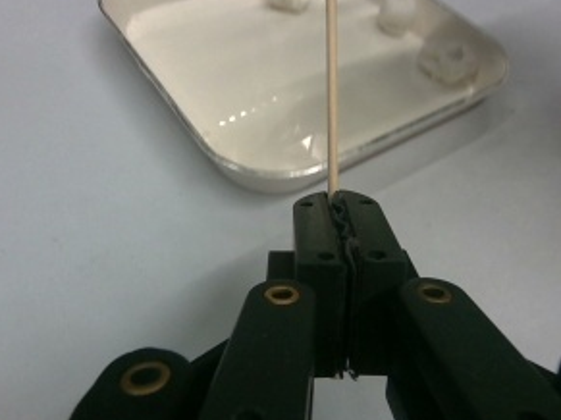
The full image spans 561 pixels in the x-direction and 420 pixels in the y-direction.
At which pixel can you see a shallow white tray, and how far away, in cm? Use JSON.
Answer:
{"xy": [176, 70], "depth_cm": 19.3}

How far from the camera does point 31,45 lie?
0.199 m

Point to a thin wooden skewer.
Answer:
[332, 81]

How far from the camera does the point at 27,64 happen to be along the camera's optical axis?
0.628ft

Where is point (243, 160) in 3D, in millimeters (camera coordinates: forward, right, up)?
(164, -14, 19)

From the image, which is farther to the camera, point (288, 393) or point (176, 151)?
point (176, 151)

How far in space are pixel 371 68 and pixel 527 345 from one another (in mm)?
139

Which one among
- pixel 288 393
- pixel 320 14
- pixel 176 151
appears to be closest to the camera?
pixel 288 393

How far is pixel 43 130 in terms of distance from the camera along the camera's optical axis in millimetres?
168

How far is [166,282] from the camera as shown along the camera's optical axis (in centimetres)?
13.4

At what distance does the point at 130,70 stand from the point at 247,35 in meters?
0.061

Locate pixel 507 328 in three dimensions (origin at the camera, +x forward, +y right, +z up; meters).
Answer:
(0.132, 0.074, -0.038)

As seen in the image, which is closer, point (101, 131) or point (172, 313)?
point (172, 313)

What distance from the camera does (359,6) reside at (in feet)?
0.774

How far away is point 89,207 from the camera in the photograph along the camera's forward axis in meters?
0.149

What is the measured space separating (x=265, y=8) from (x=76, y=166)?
0.440ft

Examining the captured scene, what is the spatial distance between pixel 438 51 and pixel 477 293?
13.5 cm

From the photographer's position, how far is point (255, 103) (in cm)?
18.4

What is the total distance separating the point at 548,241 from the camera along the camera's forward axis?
0.153 m
